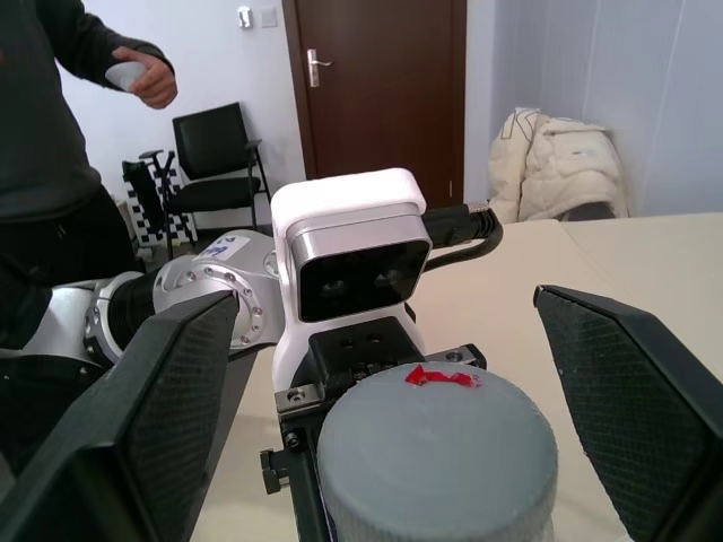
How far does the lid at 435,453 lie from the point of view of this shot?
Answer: 3.1 inches
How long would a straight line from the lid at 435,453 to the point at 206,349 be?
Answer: 1.8 inches
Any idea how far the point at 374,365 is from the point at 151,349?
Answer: 3.4 inches
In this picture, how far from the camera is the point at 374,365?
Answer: 5.6 inches
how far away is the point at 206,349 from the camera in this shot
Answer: 3.2 inches
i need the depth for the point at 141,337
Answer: 2.9 inches
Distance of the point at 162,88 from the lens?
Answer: 31.3 inches
